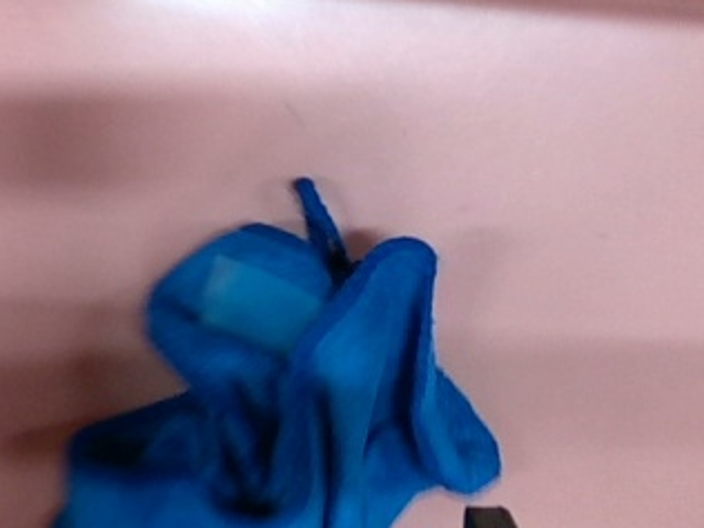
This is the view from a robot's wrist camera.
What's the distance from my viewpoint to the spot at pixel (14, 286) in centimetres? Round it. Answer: 25 cm.
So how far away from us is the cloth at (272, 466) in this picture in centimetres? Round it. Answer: It's 24 cm away.
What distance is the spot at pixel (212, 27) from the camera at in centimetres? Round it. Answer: Depth: 23 cm.
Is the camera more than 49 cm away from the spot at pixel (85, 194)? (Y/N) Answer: N
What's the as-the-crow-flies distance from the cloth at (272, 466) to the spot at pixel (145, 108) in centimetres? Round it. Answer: ~11 cm
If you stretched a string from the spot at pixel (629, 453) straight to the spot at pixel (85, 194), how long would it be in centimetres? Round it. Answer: They're about 19 cm apart.
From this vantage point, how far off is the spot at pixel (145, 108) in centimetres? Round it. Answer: About 24 cm from the camera.
